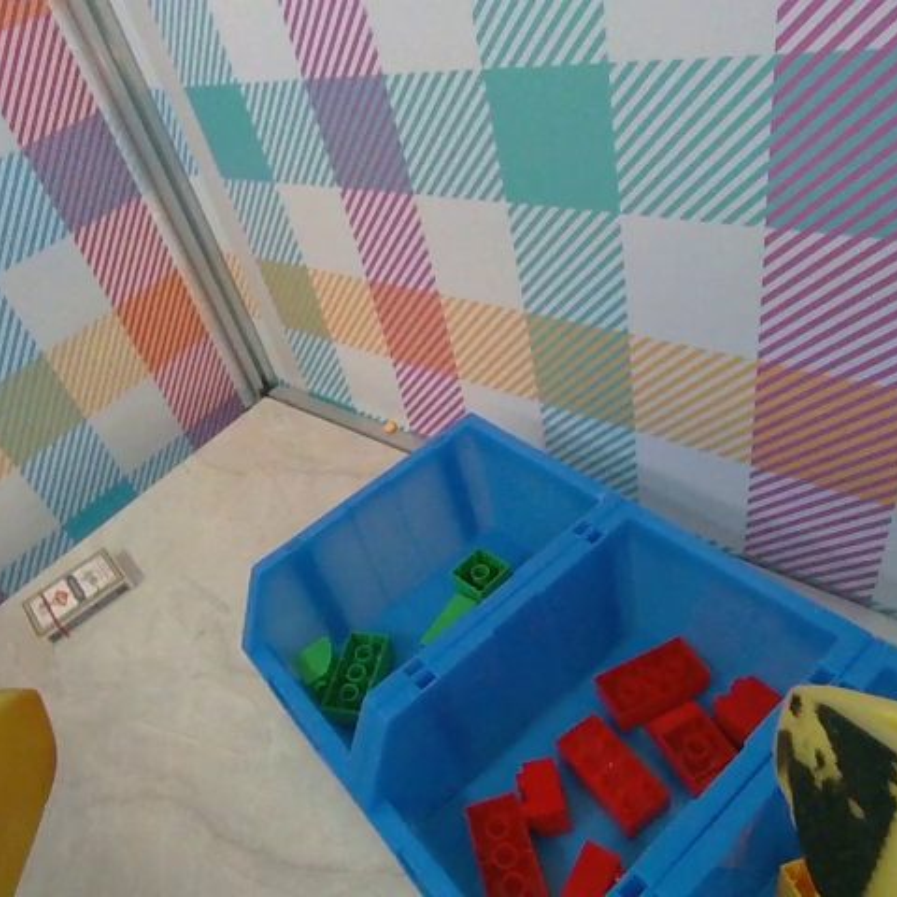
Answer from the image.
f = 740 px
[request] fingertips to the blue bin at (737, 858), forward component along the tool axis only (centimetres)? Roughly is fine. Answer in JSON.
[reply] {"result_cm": 14}
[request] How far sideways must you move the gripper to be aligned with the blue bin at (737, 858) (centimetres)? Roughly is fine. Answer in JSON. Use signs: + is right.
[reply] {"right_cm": 15}
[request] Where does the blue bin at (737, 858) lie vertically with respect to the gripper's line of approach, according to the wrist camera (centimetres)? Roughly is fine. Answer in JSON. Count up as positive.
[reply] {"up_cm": -23}
